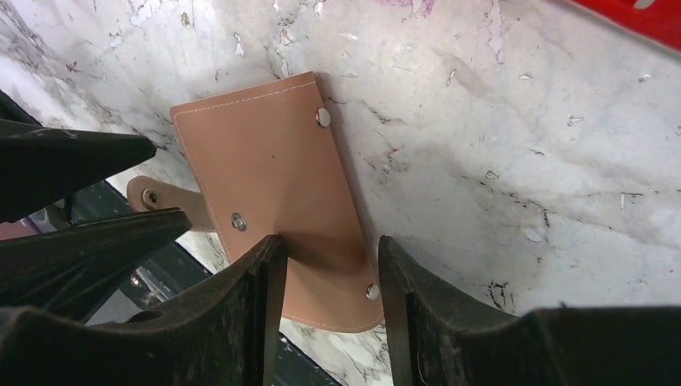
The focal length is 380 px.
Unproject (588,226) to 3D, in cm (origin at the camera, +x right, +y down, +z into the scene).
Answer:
(7.2, 1.0, 10.7)

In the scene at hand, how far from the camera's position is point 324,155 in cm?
13.6

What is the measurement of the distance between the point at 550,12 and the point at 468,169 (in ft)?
0.156

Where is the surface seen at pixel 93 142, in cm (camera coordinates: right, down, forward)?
(-10.4, -2.1, 15.8)

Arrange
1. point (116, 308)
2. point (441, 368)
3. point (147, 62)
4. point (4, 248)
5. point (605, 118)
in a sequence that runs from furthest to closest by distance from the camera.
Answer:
point (116, 308) → point (147, 62) → point (4, 248) → point (605, 118) → point (441, 368)

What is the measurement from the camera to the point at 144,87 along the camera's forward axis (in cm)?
19.4

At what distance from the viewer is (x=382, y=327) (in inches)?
6.88

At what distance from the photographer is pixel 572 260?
0.372 ft

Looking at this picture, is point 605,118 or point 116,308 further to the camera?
point 116,308

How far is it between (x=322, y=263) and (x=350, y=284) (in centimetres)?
1.5

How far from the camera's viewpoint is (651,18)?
0.185ft

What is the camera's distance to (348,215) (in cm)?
14.5

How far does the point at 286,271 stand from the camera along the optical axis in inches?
6.30

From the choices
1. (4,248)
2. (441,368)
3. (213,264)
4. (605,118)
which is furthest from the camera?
(213,264)

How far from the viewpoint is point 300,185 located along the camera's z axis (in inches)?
5.56

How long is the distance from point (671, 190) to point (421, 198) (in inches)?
2.68

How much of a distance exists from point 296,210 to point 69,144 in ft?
0.317

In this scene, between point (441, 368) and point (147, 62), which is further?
point (147, 62)

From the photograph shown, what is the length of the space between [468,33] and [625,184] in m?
0.058

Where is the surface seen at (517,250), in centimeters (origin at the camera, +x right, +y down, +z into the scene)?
(5.8, 1.9, 12.2)

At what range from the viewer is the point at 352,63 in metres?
0.125

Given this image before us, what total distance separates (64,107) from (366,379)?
25.9 cm

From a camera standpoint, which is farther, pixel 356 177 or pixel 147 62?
pixel 147 62
